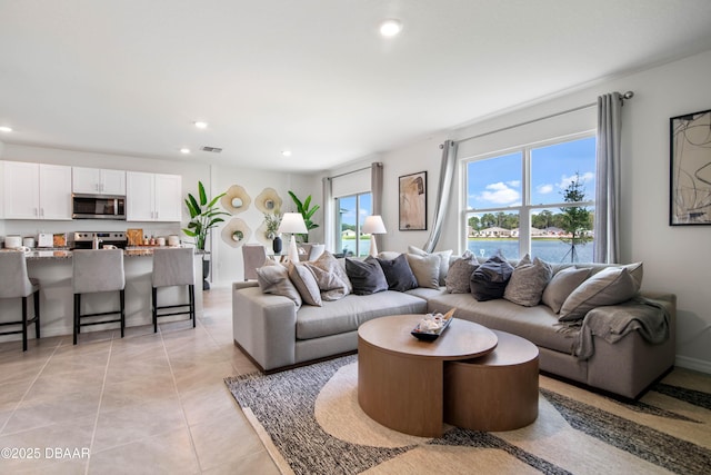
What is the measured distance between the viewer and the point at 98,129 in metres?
4.66

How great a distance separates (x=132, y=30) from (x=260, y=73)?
3.22 ft

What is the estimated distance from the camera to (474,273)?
3385 mm

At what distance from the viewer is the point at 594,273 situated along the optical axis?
2834mm

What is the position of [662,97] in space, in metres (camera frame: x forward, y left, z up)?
(2.92, -2.69, 1.22)

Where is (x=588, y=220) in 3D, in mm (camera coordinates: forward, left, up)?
(3547, -2473, 177)

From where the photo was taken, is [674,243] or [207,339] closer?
[674,243]

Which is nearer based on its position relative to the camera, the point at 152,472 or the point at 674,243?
the point at 152,472

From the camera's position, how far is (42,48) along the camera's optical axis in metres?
2.59

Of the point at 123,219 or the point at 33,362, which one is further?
the point at 123,219

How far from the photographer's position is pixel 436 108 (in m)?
3.96

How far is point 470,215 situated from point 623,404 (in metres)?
2.89

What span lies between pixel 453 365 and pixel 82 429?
2.21 m

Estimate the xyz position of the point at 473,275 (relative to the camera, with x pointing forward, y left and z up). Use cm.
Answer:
(337, -119, -38)

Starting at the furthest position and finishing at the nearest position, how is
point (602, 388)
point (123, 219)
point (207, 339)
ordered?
1. point (123, 219)
2. point (207, 339)
3. point (602, 388)

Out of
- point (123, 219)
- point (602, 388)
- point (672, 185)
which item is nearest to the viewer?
point (602, 388)

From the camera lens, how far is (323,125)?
14.9ft

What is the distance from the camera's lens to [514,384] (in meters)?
1.89

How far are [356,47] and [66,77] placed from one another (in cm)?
270

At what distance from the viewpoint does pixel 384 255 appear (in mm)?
4359

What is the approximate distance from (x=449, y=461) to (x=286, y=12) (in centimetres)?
280

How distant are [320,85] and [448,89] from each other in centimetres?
131

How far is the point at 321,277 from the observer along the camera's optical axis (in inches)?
131
